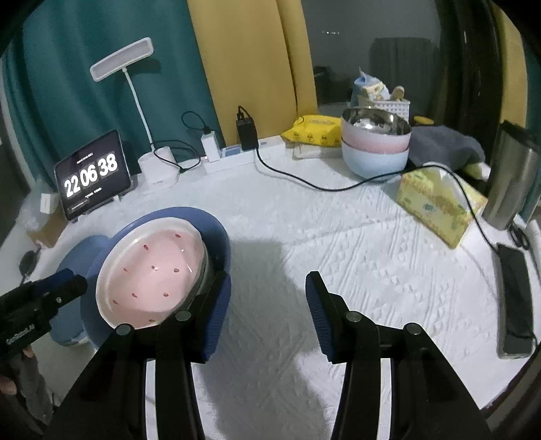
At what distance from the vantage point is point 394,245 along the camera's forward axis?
0.730 feet

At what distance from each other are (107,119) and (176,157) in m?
0.26

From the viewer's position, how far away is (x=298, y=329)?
0.18 meters

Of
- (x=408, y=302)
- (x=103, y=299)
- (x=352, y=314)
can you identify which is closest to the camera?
(x=352, y=314)

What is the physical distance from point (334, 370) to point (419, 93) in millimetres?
1347

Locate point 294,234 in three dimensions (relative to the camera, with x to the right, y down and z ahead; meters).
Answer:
(0.031, 0.019, 0.269)

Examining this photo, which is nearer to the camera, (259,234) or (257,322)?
(257,322)

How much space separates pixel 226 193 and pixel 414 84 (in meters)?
1.20

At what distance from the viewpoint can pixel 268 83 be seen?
38.2 centimetres

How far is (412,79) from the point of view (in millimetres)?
757

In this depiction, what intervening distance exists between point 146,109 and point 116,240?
0.37 m

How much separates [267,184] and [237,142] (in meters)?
0.19

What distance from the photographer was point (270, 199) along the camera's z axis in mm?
334

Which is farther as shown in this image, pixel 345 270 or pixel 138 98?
pixel 138 98

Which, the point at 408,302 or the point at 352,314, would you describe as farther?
the point at 408,302

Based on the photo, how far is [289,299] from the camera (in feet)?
0.66

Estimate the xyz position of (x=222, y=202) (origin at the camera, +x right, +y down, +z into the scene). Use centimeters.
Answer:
(-8.1, -3.0, 35.0)

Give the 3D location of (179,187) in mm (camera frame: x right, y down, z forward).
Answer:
(-200, -72, 425)

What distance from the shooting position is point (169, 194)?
40.9 cm

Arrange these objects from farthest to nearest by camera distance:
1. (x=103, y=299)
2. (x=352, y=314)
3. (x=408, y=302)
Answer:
1. (x=408, y=302)
2. (x=103, y=299)
3. (x=352, y=314)

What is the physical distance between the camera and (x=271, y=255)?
0.818 feet

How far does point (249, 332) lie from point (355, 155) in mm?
277

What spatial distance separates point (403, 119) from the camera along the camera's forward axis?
26.6 centimetres
